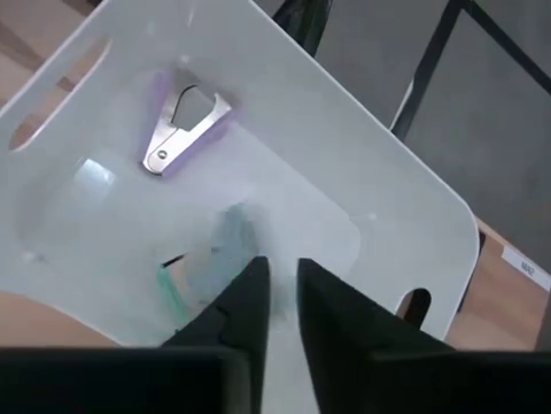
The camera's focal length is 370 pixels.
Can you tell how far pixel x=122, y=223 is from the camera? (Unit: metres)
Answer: The camera is 0.191 metres from pixel x=122, y=223.
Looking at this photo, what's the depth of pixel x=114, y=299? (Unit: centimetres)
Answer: Looks like 18.7 centimetres.
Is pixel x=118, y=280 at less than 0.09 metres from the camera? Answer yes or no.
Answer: No
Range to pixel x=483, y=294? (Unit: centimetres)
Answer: Its depth is about 30.7 centimetres.
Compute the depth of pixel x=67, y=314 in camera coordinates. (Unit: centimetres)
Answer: Roughly 17.9 centimetres.
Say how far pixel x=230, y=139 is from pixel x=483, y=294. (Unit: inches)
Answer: Looks like 9.4 inches.
